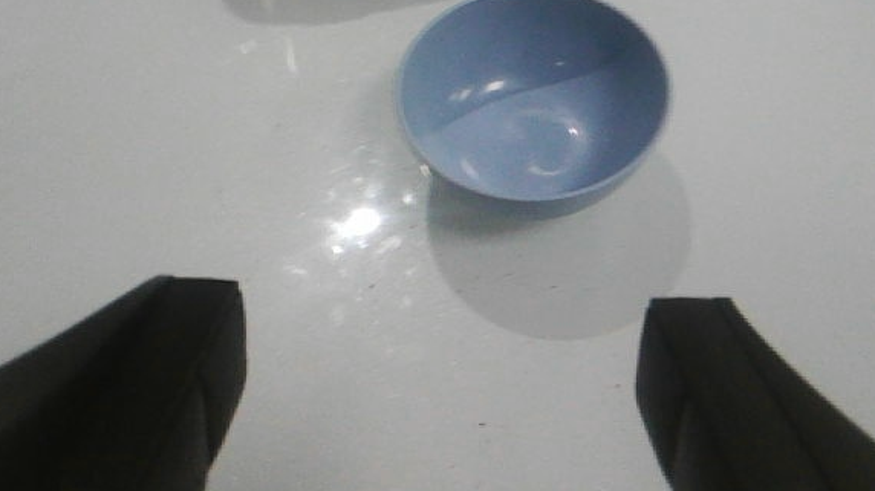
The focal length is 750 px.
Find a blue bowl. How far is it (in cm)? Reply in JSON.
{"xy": [534, 94], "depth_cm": 42.7}
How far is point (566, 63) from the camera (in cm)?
42.2
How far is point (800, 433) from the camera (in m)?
0.08
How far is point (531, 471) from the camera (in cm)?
32.3
